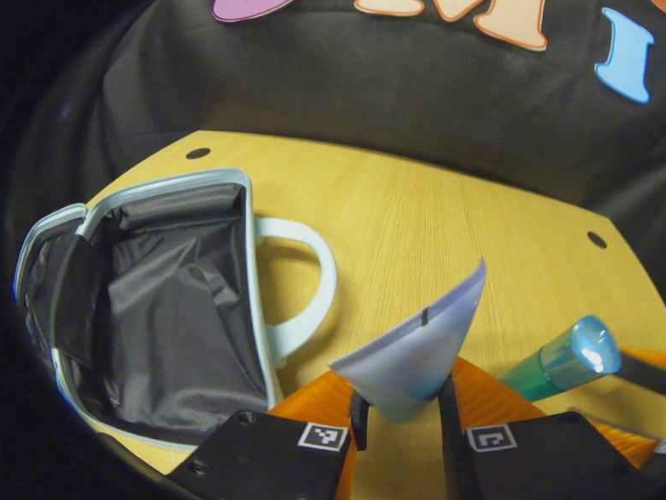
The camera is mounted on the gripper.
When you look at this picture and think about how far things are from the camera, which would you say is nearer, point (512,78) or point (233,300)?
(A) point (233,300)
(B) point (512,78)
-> A
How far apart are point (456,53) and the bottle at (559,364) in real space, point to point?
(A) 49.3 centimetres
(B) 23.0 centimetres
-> A
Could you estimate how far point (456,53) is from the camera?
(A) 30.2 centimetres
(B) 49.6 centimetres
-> A
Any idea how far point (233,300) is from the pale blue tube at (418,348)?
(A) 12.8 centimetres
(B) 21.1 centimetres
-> B
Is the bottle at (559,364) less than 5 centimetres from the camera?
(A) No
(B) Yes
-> A
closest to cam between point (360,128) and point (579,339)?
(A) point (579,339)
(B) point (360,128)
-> A
